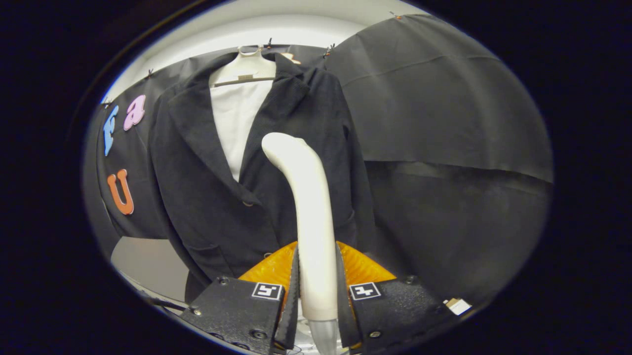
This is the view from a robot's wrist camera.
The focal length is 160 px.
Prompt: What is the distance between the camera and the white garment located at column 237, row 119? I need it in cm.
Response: Around 20.7 centimetres.

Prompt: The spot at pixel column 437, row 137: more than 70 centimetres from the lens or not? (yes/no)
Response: No.

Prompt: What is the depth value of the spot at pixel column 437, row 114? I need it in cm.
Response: Around 30.2 centimetres.

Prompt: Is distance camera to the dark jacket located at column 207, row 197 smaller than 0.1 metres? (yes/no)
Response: No.

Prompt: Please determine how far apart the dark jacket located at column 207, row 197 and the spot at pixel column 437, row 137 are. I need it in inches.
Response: Around 20.7 inches.

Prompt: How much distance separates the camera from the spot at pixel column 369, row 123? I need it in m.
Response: Around 0.529 metres.

